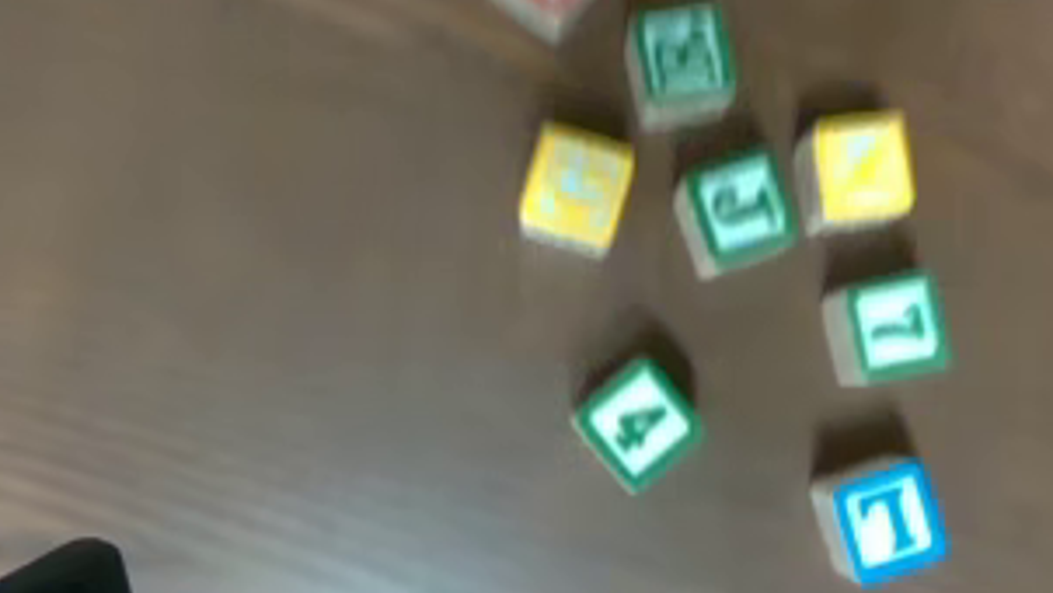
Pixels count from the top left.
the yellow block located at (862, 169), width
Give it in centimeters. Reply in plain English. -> About 3.1 cm, judging by the image.
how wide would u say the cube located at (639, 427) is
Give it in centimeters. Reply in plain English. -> 3.1 cm
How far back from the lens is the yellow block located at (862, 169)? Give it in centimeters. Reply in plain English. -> 36.9 cm or so.
